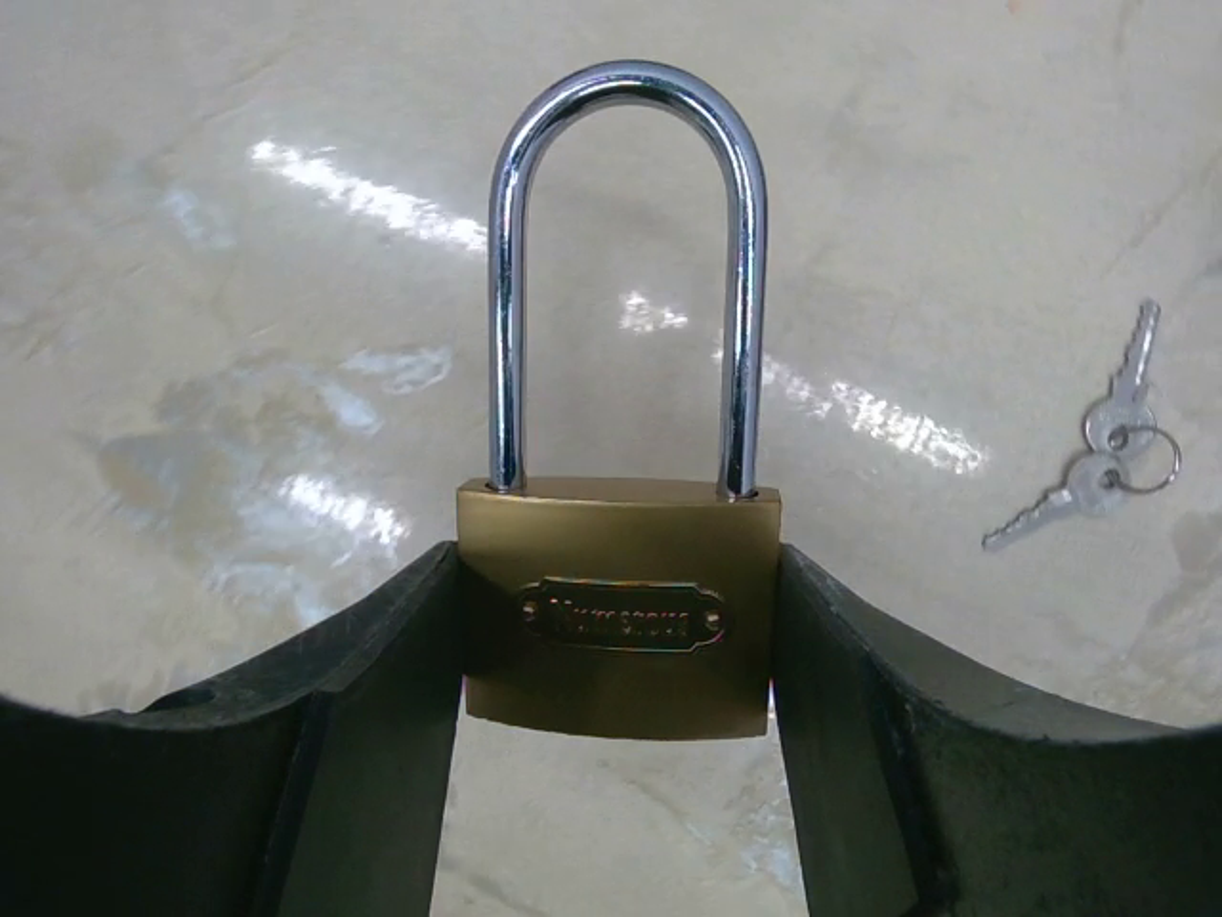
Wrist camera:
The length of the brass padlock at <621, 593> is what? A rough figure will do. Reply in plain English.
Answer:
Around 11 centimeters long.
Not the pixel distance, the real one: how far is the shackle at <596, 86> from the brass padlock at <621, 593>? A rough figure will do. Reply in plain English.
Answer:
I'd say 8 centimeters.
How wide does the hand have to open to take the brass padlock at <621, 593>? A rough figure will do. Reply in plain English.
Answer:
4 centimeters wide.
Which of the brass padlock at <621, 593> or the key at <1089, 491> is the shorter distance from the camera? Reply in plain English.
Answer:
I'd say the brass padlock.
